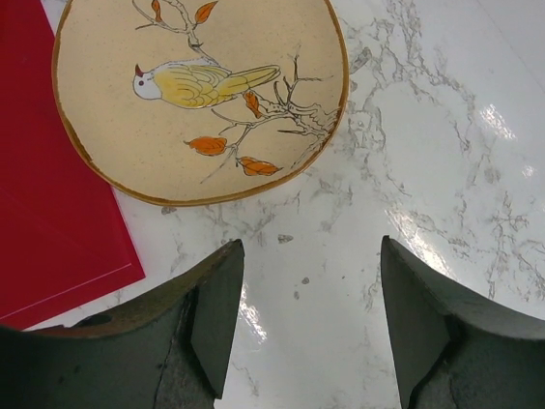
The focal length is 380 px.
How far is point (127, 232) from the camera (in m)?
0.264
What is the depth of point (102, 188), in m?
0.265
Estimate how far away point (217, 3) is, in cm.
27.9
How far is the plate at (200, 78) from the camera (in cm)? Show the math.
Real span ≈ 19.4 cm
Edge pixels: (54, 87), (347, 87)
Apparent span = 347 - 54 = 293 px
Distance = focal length · real span / apparent span = 380 · 19.4 / 293 = 25.2 cm
